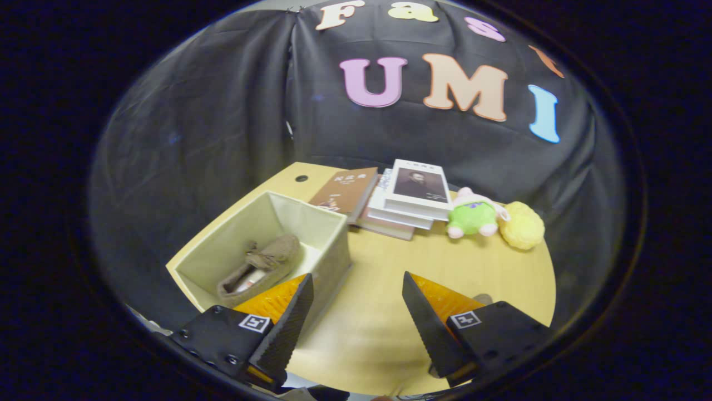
which of pixel [449, 324] and pixel [382, 72] does the camera see from farther away Pixel [382, 72], I'd say.
Can you estimate how far pixel [498, 186] is from pixel [377, 297]? Best guess: 78.5 cm.
Please tell me the depth of pixel [377, 297] as seen from the camera. Looks like 34.3 cm.
Is pixel [498, 186] at less than 35 cm from the camera? True or false? False
Checking: how far is pixel [334, 315] from my camera right now? Roughly 30.8 cm.
Which sits further from the lens, pixel [289, 179] or pixel [334, 165]? Looks like pixel [334, 165].
